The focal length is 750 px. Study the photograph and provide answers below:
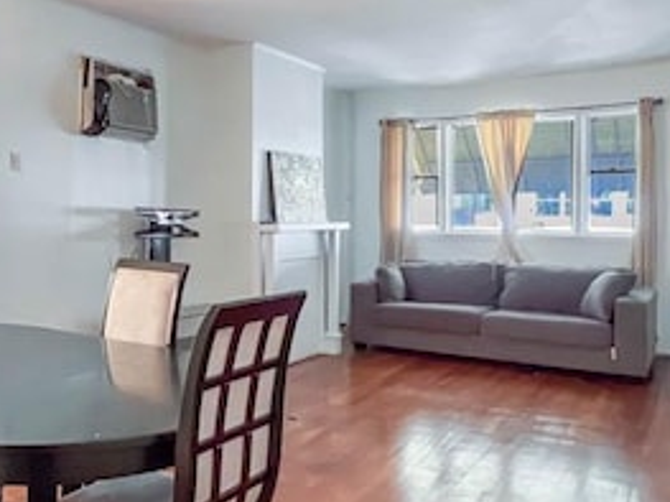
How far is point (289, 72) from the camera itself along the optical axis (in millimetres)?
6128

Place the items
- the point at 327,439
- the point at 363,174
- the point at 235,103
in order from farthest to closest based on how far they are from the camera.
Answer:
the point at 363,174
the point at 235,103
the point at 327,439

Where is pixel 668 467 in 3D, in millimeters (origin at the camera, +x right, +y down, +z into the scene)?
(1531, 1027, 3771)

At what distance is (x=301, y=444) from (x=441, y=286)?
3.15 m

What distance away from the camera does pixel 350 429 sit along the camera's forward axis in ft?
13.7

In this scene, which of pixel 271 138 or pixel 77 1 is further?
pixel 271 138

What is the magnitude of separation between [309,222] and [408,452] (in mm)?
2709

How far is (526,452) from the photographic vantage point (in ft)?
12.9

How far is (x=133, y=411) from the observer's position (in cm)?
162

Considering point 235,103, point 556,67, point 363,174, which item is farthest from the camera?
point 363,174

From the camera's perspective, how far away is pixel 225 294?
570 cm

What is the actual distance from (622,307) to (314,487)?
3.24 metres

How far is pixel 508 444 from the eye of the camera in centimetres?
404

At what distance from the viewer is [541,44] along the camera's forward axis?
19.1ft

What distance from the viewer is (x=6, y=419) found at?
1.53 metres

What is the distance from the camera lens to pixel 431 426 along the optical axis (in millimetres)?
4319

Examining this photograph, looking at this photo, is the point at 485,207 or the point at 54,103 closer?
the point at 54,103

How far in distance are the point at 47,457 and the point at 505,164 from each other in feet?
20.5

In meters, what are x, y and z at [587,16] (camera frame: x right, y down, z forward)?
(1.53, -1.46, 5.09)

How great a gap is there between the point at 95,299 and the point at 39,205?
745 millimetres

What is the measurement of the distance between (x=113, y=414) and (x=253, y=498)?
0.43 metres

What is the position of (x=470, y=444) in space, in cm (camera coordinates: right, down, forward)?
(67, 101, 401)

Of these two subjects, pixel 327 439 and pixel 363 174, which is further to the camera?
pixel 363 174
